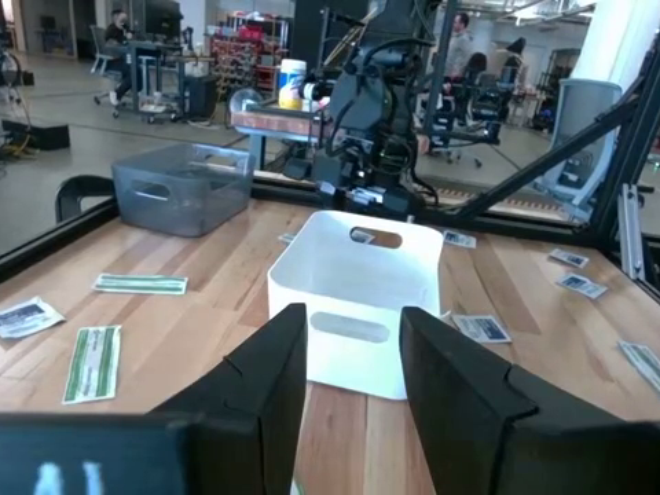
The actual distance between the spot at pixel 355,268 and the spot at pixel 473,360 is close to 427 millimeters.
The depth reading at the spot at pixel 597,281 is 614 millimeters.
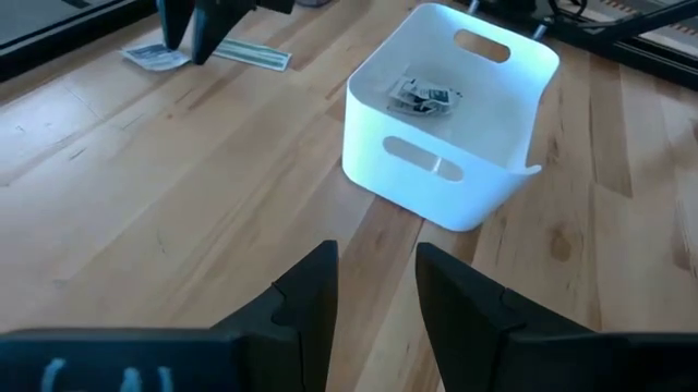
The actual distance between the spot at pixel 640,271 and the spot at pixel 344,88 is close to 311 millimeters.
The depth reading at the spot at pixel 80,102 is 296 millimeters.
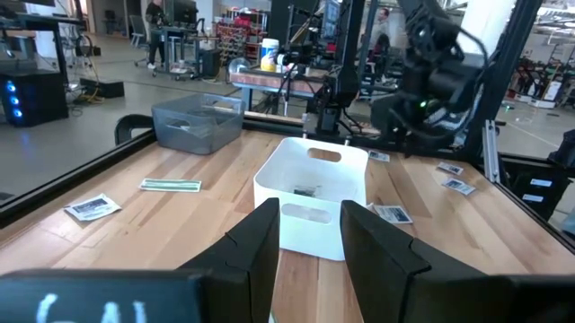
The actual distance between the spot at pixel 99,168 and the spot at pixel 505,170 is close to 857 millimeters.
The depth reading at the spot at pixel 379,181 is 562 millimeters.
